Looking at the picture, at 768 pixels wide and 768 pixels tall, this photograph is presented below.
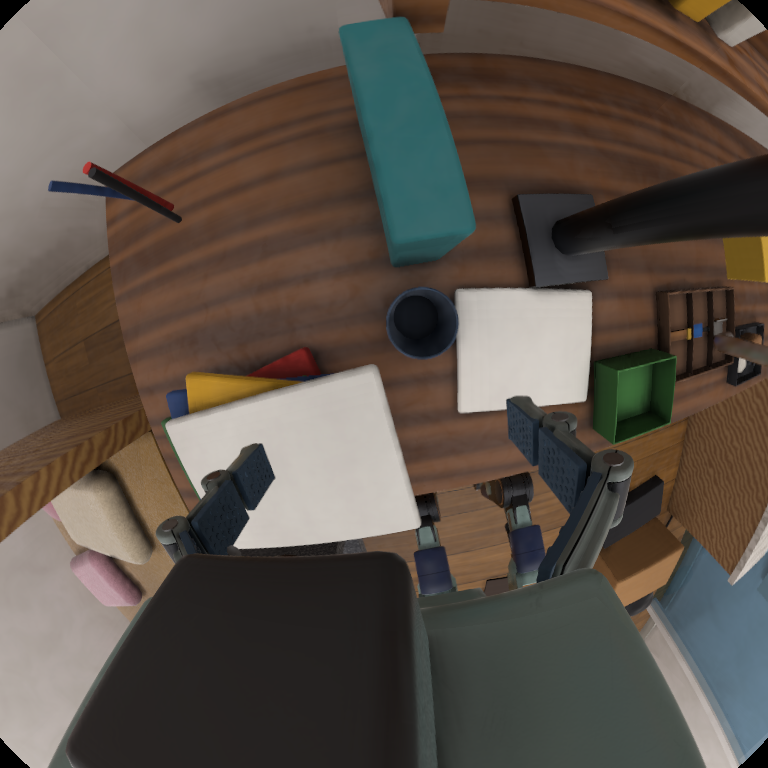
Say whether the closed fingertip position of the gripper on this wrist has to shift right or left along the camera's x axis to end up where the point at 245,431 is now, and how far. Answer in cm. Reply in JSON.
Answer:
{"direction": "left", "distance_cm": 14.7}

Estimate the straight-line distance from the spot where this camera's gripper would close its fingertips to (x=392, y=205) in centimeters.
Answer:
15.0

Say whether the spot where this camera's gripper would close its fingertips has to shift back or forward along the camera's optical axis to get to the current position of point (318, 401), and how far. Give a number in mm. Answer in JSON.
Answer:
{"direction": "forward", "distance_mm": 129}

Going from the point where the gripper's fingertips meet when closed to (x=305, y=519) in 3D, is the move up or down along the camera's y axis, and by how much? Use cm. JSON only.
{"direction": "down", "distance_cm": 12.7}

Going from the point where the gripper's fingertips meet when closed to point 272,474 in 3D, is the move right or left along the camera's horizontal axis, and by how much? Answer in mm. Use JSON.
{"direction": "left", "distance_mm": 66}

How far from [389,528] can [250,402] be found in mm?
209

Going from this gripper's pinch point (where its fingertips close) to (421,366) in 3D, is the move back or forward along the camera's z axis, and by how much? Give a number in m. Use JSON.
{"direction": "forward", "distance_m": 0.227}

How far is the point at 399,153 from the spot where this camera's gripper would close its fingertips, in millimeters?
188

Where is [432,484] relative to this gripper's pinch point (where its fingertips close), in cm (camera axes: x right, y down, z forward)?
(7.1, 11.6, 27.4)

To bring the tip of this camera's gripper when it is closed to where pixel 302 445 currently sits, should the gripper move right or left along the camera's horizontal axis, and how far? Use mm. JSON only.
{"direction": "left", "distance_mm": 84}

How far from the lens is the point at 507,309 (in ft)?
1.191

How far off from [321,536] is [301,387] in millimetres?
188

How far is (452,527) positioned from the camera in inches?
54.31

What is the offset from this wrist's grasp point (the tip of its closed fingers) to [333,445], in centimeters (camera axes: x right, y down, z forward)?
(-5.1, 3.0, 14.1)

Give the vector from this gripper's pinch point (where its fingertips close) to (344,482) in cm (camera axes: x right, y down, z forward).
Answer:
(-4.2, 7.3, 15.3)

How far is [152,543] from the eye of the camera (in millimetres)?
927

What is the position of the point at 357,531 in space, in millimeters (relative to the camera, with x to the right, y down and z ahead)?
(-31, 173, 342)

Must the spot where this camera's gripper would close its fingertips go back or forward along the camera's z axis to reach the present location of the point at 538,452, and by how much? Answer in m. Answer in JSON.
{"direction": "back", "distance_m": 0.037}

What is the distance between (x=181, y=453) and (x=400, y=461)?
26.4 cm

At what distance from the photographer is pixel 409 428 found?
1.377 ft
